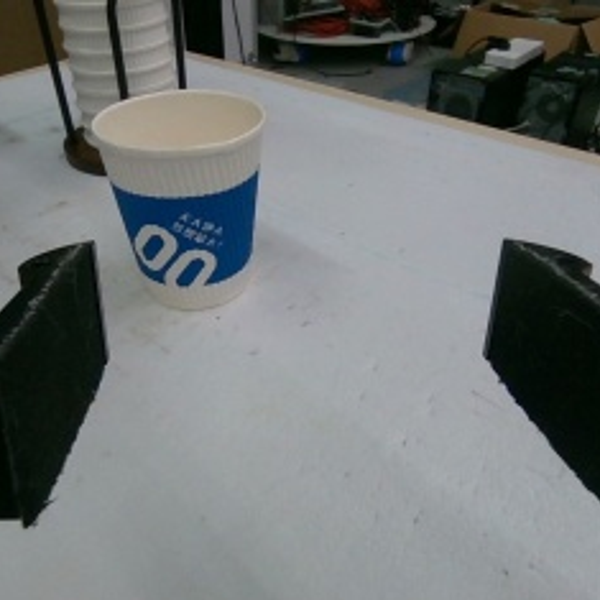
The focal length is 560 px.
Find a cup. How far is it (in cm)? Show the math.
Pixel: (180, 134)
Opposite edges: (178, 90), (178, 307)
Size in pixels = 307 - 90 = 217 px
Physical size ≈ 11.0 cm
Depth = focal length × physical size / size in pixels = 560 × 11.0 / 217 = 28.4 cm
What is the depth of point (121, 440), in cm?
22.4
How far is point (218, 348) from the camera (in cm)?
26.4
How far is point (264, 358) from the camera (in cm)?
25.8
